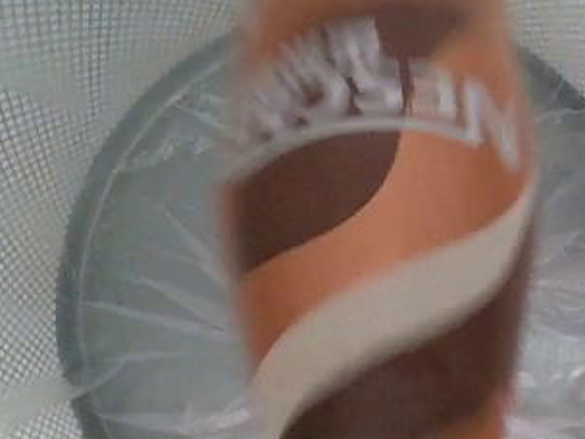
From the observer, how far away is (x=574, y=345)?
0.263 meters

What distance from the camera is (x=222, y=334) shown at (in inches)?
10.57

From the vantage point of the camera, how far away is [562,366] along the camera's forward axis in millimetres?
262

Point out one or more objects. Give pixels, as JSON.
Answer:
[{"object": "blurred bottle", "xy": [383, 289]}]

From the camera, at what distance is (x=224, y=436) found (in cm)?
26.4

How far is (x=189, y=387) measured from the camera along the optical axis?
10.56 inches
